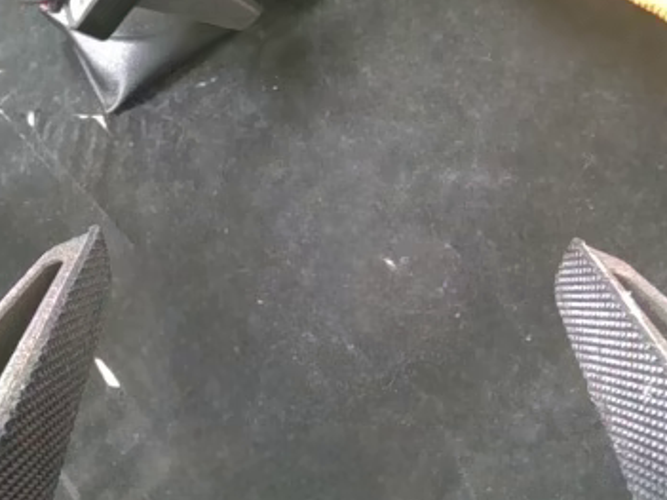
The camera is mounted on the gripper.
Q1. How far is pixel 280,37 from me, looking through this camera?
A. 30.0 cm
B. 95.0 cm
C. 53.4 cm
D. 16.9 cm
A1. A.

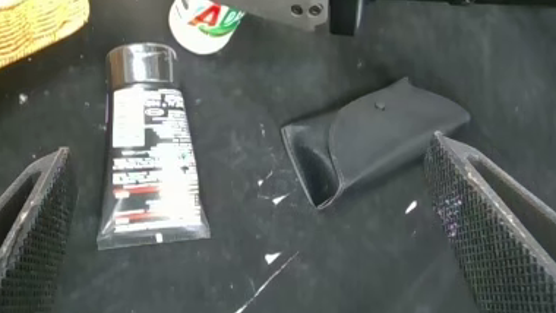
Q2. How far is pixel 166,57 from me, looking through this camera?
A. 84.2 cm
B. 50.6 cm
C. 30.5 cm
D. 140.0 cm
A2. C.

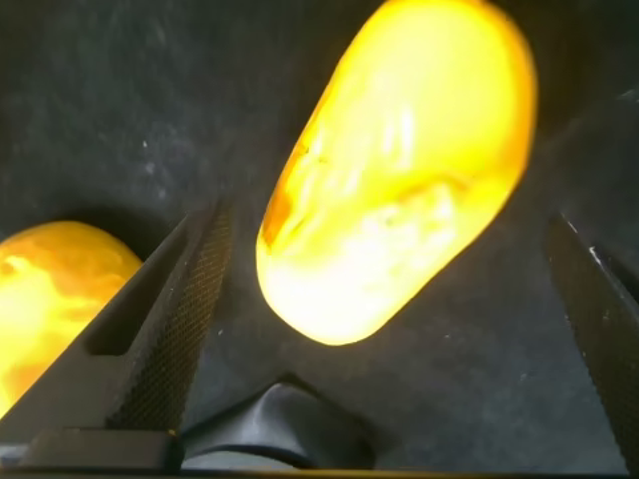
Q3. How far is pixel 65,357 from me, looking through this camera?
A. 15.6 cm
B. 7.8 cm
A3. B.

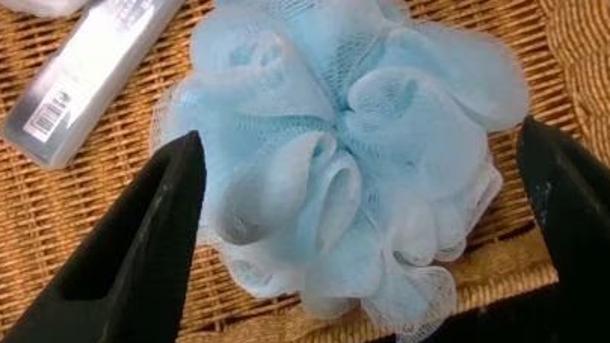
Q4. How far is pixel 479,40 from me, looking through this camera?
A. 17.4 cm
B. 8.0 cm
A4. A.

